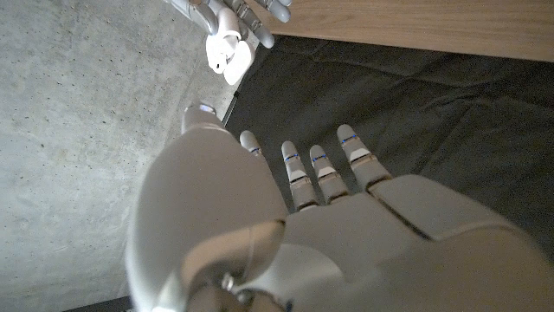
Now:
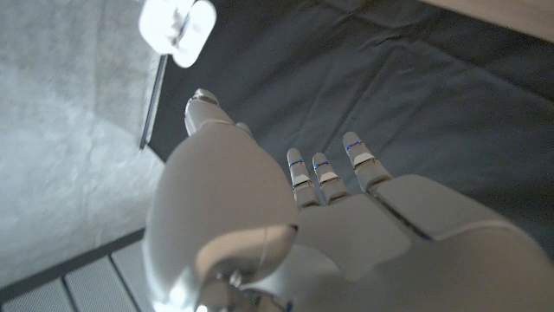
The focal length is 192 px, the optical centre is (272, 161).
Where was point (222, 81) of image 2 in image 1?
[269, 141]
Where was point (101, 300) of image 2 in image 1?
out of view
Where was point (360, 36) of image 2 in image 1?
[422, 97]
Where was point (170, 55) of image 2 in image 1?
[229, 121]
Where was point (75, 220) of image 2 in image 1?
[110, 261]
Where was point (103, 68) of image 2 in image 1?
[176, 127]
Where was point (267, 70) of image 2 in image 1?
[315, 131]
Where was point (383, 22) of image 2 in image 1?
[450, 83]
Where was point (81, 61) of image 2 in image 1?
[162, 120]
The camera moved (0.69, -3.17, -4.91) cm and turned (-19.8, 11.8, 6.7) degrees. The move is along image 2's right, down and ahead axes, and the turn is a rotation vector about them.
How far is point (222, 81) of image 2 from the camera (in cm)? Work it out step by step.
In image 1: (269, 141)
Lens distortion: small, but non-square pixels can throw off triangulation
Estimated depth: about 65.6 cm
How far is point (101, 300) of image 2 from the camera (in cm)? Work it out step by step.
In image 1: out of view, so can't triangulate
Estimated depth: about 100.9 cm
